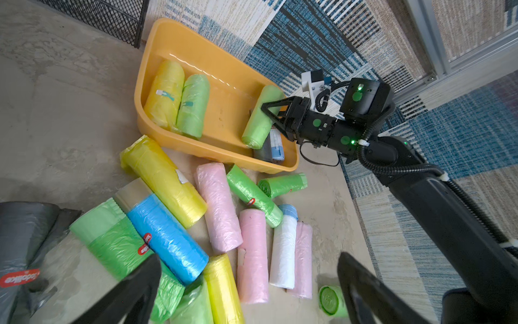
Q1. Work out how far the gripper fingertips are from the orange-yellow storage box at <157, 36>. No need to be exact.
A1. 15 inches

